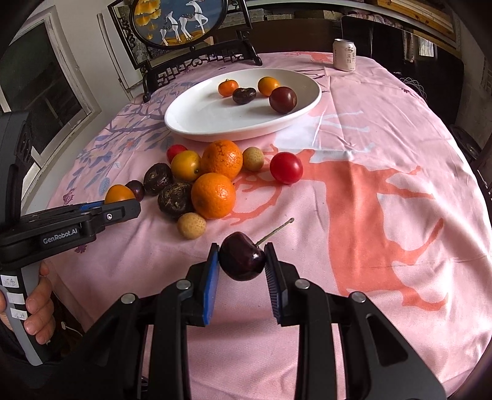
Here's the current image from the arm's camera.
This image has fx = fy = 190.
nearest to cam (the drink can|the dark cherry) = The dark cherry
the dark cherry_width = 3.0 cm
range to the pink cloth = 15.5 cm
